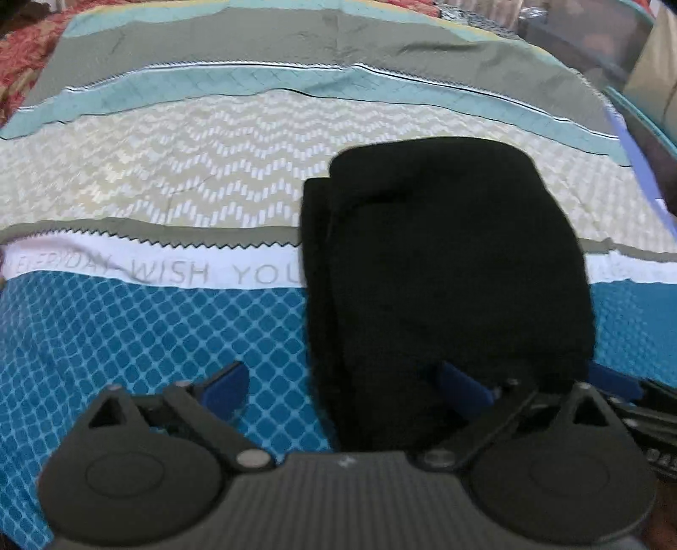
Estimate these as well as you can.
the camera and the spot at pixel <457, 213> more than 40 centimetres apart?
No.
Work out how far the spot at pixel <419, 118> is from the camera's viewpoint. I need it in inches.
14.2
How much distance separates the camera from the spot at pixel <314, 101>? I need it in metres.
0.358
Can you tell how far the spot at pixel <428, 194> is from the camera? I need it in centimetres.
15.1
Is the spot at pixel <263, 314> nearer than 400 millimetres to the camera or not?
Yes.
